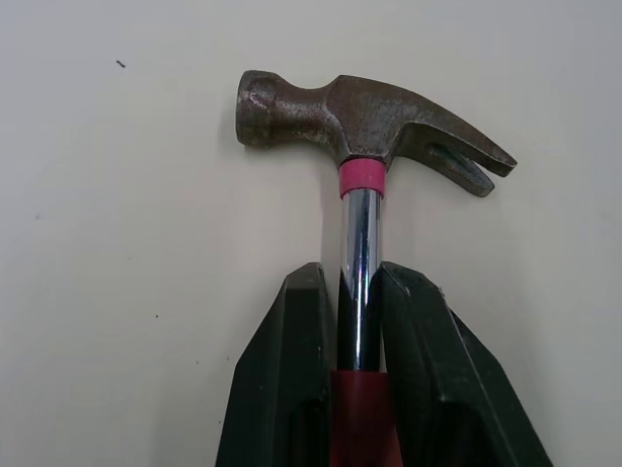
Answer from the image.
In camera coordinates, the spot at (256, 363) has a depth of 0.07 metres.
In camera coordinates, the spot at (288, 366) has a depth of 0.06 metres.
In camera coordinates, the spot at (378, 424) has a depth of 0.08 metres.
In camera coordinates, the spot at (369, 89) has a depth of 0.11 metres.
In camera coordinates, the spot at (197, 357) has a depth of 0.10 metres.
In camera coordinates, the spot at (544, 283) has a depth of 0.11 metres.
